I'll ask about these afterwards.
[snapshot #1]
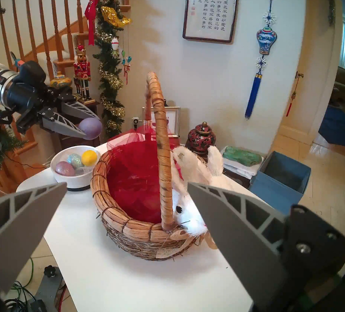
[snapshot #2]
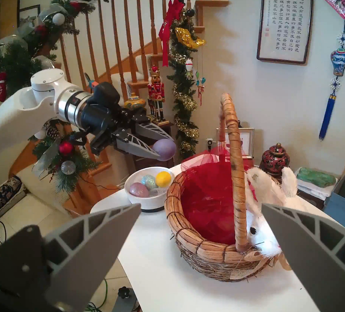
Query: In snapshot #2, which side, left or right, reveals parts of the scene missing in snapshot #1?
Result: Left
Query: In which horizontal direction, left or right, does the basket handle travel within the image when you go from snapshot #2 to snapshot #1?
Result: Left
